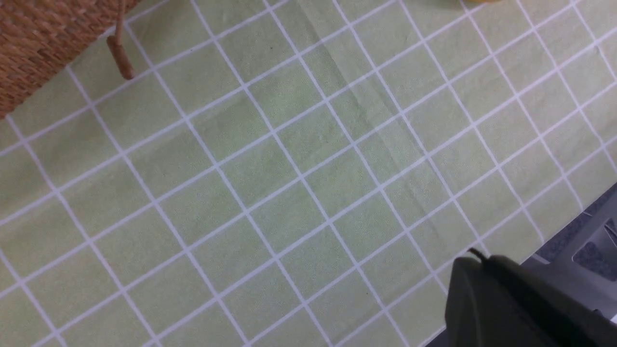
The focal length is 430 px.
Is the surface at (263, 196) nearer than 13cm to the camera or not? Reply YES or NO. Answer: NO
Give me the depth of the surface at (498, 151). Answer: 37cm
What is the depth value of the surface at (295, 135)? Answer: 33cm
